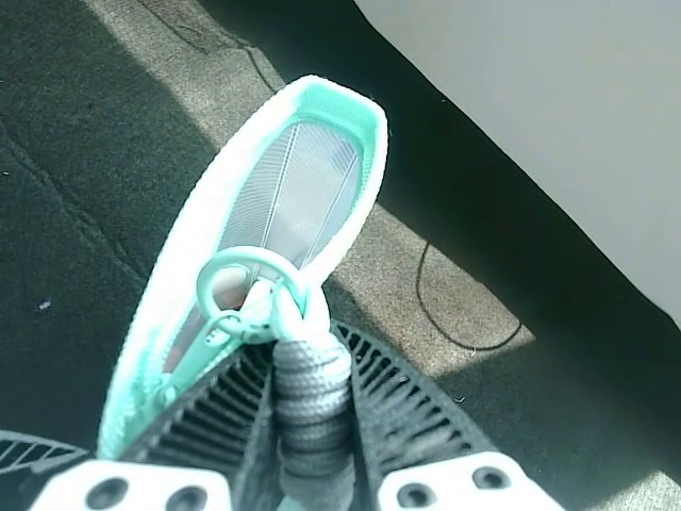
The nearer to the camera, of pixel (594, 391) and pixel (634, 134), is pixel (634, 134).
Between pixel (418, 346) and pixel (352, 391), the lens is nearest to pixel (352, 391).
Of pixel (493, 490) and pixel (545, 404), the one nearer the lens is pixel (493, 490).
